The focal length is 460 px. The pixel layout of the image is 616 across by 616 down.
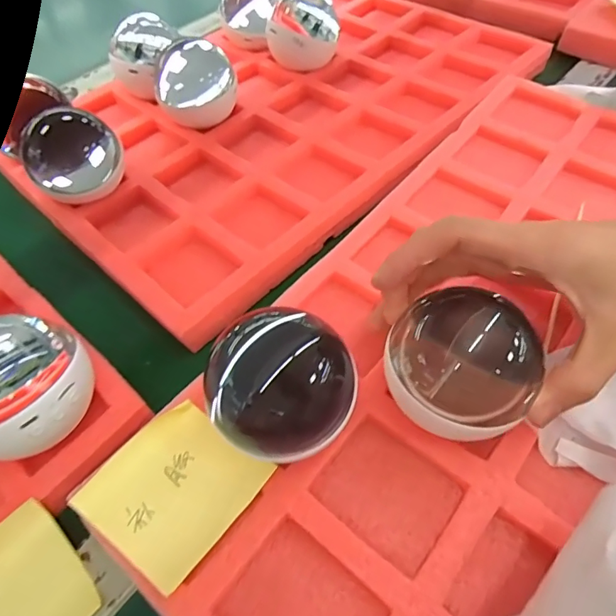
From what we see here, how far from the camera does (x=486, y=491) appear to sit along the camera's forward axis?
9.01 inches

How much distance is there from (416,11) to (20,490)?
0.62m

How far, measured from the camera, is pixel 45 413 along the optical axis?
234 millimetres

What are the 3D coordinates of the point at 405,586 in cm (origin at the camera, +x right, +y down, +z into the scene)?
(4.4, 12.6, 20.9)

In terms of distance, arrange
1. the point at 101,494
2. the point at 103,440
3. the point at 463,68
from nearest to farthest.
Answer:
the point at 101,494 → the point at 103,440 → the point at 463,68

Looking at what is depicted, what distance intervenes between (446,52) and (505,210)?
247 mm

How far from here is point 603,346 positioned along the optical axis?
21.2cm

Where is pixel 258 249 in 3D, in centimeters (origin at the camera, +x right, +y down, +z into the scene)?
(-3.7, -4.3, 34.0)

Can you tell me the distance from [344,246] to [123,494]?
20.9 cm

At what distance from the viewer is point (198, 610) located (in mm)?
206

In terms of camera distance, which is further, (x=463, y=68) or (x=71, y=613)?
(x=463, y=68)

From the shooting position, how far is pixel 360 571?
0.704 feet

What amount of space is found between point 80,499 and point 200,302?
138mm

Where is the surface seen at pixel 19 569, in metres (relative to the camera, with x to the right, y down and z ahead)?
(-0.148, 0.134, 0.237)

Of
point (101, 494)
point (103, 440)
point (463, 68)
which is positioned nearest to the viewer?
point (101, 494)

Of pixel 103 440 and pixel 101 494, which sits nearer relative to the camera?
pixel 101 494

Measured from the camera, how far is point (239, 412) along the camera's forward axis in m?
0.22

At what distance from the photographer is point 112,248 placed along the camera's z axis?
1.175 ft

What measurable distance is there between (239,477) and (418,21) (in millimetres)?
569

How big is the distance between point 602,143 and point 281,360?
13.72 inches

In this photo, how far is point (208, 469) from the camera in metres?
0.24

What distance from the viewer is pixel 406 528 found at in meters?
0.23

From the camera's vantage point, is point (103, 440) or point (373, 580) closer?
point (373, 580)
